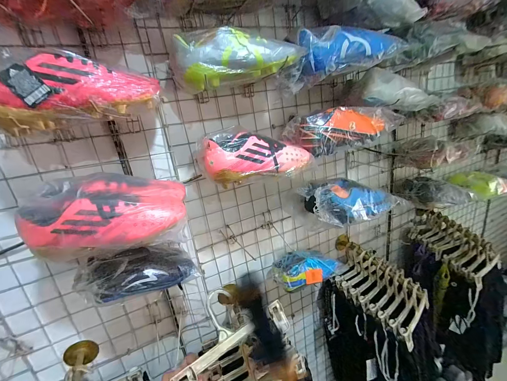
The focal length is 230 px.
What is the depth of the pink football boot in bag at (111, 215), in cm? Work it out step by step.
Opposite edges: (16, 228), (185, 192)
Real span ≈ 32.8 cm
Span in pixels = √((185 − 16)² + (228 − 192)²) = 173 px
Distance = focal length × real span / span in pixels = 230 × 32.8 / 173 = 43.6 cm
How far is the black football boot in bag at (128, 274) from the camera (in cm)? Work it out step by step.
Opposite edges: (72, 287), (190, 257)
Real span ≈ 26.2 cm
Span in pixels = √((190 − 72)² + (287 − 257)²) = 122 px
Distance = focal length × real span / span in pixels = 230 × 26.2 / 122 = 49.4 cm
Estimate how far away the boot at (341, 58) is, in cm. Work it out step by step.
Opposite edges: (277, 87), (406, 42)
Real span ≈ 32.8 cm
Span in pixels = √((406 − 277)² + (87 − 42)²) = 137 px
Distance = focal length × real span / span in pixels = 230 × 32.8 / 137 = 55.1 cm
